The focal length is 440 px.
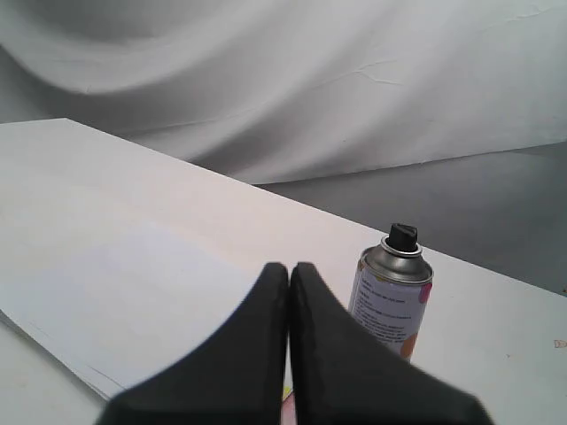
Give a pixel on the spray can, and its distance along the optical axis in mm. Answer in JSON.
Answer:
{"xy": [390, 297], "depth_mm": 342}

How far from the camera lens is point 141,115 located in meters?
1.324

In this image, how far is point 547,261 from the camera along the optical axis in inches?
37.15

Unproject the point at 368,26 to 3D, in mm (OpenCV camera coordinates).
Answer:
(187, -371, 960)

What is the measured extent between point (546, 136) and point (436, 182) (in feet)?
0.754

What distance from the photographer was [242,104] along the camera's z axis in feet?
3.808

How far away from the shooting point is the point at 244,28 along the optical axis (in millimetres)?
1089

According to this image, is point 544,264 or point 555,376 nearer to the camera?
point 555,376

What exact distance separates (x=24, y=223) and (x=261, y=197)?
0.395m

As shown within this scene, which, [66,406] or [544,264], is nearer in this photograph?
[66,406]

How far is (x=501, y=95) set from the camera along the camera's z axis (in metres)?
0.886

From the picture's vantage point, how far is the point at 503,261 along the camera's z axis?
98.4 cm

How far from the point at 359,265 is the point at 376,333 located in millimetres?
56

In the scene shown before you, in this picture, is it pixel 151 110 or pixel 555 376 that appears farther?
pixel 151 110

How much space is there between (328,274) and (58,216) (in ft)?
1.317

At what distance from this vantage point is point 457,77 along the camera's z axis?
35.92 inches

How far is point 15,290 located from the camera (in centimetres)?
47.3

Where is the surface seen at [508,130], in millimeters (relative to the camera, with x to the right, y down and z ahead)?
(463, -133, 900)
